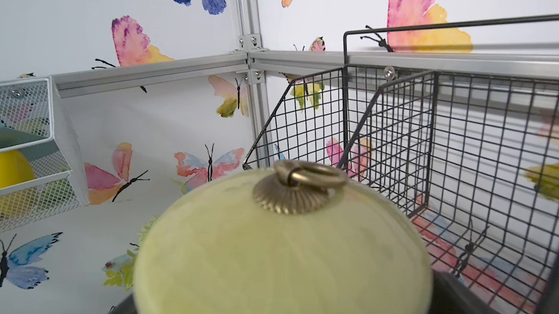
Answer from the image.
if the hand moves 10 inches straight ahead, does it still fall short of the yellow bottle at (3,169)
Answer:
No
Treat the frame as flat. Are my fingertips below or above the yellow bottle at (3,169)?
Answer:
Below
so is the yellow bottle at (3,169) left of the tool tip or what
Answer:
Yes
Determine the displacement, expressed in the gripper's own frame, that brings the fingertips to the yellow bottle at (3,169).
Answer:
Left 12.0 inches, then down 2.5 inches, then forward 6.7 inches
